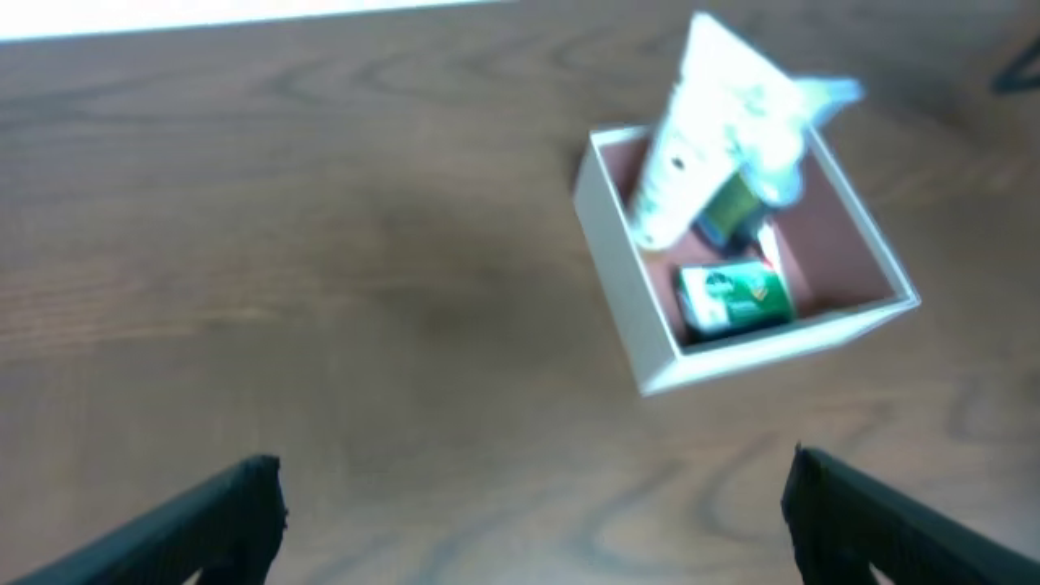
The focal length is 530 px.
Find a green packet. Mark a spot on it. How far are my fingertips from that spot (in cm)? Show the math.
Where the fingertips would meet: at (518, 480), depth ≈ 9.5 cm
Green packet: at (735, 299), depth ≈ 43.1 cm
Forward = object depth − fingertip depth = 43.1 − 9.5 = 33.6 cm
Right of the fingertips ≈ 17.3 cm
Down from the fingertips ≈ -2.8 cm
Distance = √(forward² + right² + down²) = √(33.6² + 17.3² + (-2.8)²) = 37.9 cm
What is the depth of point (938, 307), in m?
0.479
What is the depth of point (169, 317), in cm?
41.6
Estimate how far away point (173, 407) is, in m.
0.388
